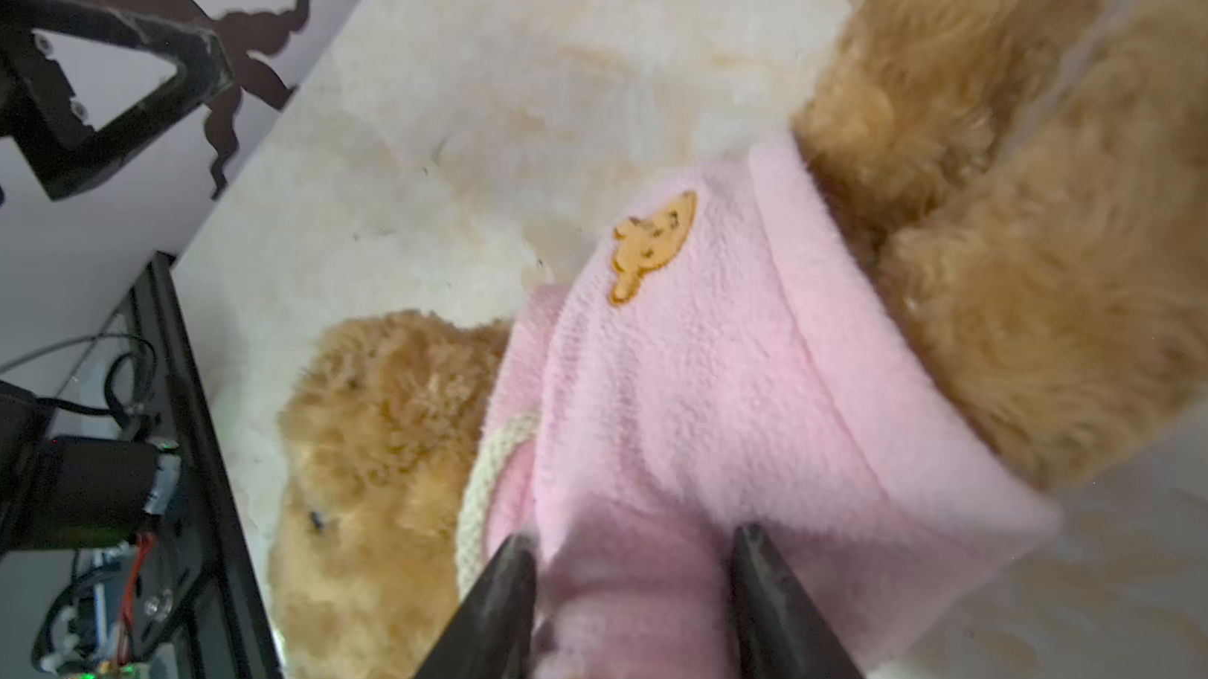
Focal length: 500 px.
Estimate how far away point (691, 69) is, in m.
0.27
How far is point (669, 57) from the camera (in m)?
0.28
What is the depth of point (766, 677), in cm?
7.2
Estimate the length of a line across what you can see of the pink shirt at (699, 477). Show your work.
Physical size ≈ 7.3 cm
Opposite edges: (540, 593), (900, 333)
Size in pixels = √((900 - 540)² + (593 - 333)²) = 444 px
